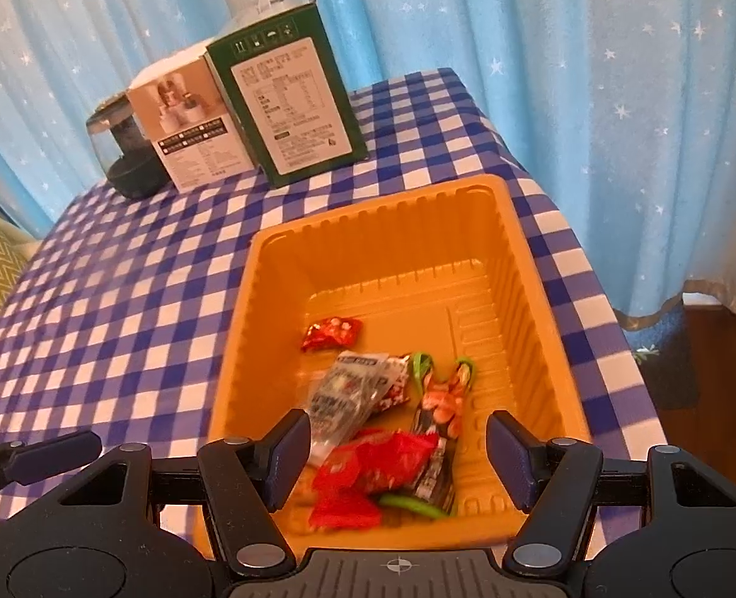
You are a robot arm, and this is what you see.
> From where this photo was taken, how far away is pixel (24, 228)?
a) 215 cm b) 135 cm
b
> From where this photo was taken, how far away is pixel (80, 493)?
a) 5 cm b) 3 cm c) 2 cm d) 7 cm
d
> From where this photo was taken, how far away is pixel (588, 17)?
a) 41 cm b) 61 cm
b
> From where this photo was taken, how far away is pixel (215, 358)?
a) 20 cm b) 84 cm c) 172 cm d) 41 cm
d
